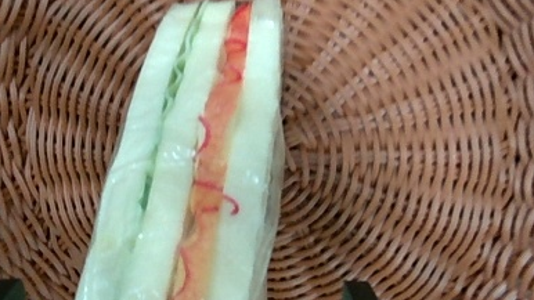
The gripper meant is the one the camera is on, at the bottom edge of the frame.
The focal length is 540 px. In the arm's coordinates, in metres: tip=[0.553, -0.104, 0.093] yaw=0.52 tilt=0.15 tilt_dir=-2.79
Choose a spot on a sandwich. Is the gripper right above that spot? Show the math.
Sandwich: at (190, 235)
Where the gripper would land: (188, 288)
Error right in the image: about 0.002 m
Error up in the image: about 0.018 m
Image right, in the arm's axes = (cos(yaw), sin(yaw)) = (cos(0.52), sin(0.52)) = (0.868, 0.497)
Image up, in the arm's axes = (-sin(yaw), cos(yaw)) = (-0.497, 0.868)
Move = error right * image right + error up * image up = 0.002 * (0.868, 0.497) + 0.018 * (-0.497, 0.868) = (-0.007, 0.017) m
Goal = tip + move = (0.553, -0.104) + (-0.007, 0.017) = (0.546, -0.087) m
Length of the move = sqrt((-0.007)^2 + 0.017^2) = 0.018 m
Lined up (within 0.02 m)? 0.018 < 0.02, so yes
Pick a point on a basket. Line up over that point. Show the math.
Basket: at (446, 26)
Where the gripper would land: (188, 288)
Error right in the image: about 0.090 m
Error up in the image: about 0.079 m
Image right, in the arm's axes = (cos(yaw), sin(yaw)) = (cos(0.52), sin(0.52)) = (0.868, 0.497)
Image up, in the arm's axes = (-sin(yaw), cos(yaw)) = (-0.497, 0.868)
Move = error right * image right + error up * image up = 0.090 * (0.868, 0.497) + 0.079 * (-0.497, 0.868) = (0.039, 0.113) m
Goal = tip + move = (0.553, -0.104) + (0.039, 0.113) = (0.592, 0.009) m
Length of the move = sqrt(0.039^2 + 0.113^2) = 0.120 m
Lined up before moving (within 0.02 m)? 0.120 >= 0.02, so no
